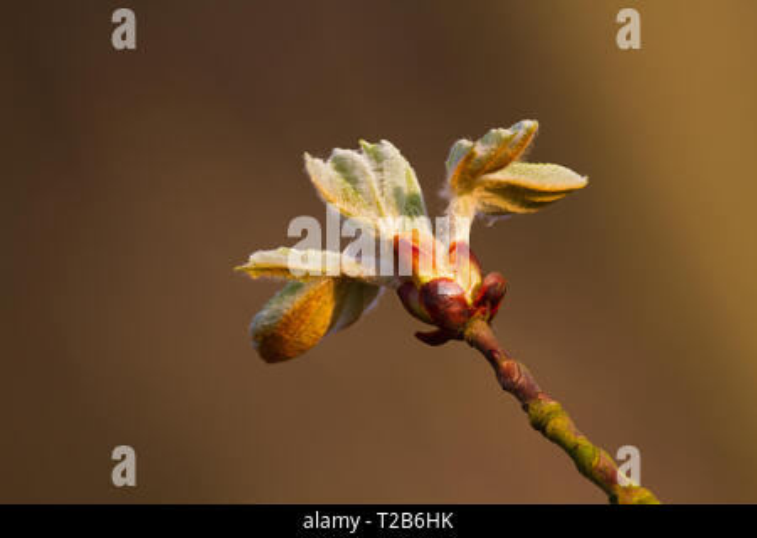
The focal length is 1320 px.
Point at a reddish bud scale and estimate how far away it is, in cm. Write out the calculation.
Location: (446, 303)
Edge pixels: (428, 283), (463, 327)
Size in the image = √((463 - 428)² + (327 - 283)²) = 56 px
Physical size ≈ 1.0 cm
Distance = focal length × physical size / size in the image = 1320 × 1.0 / 56 = 23.6 cm
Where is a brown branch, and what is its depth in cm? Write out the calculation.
Location: (554, 419)
Edge pixels: (466, 327), (635, 503)
Size in the image = √((635 - 466)² + (503 - 327)²) = 244 px
Physical size ≈ 3.9 cm
Distance = focal length × physical size / size in the image = 1320 × 3.9 / 244 = 21.1 cm
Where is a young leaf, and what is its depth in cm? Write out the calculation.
Location: (308, 315)
Edge pixels: (253, 342), (375, 286)
Size in the image = √((375 - 253)² + (342 - 286)²) = 134 px
Physical size ≈ 2.6 cm
Distance = focal length × physical size / size in the image = 1320 × 2.6 / 134 = 25.6 cm
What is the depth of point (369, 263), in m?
0.253
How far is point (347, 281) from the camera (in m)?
0.258
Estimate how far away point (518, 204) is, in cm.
25.9
